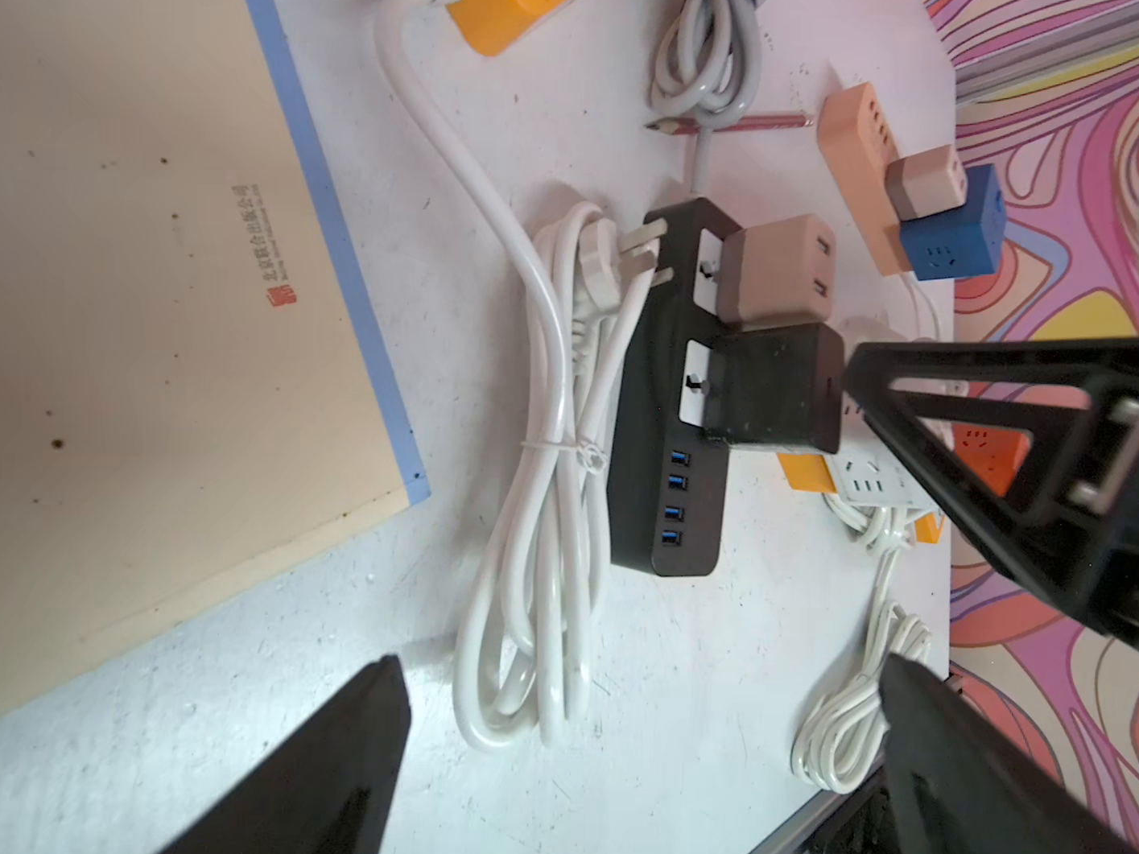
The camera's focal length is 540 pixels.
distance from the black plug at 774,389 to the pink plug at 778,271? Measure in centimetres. approximately 4.9 cm
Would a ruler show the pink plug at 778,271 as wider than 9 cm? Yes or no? no
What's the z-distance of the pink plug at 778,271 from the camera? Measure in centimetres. approximately 23.5 cm
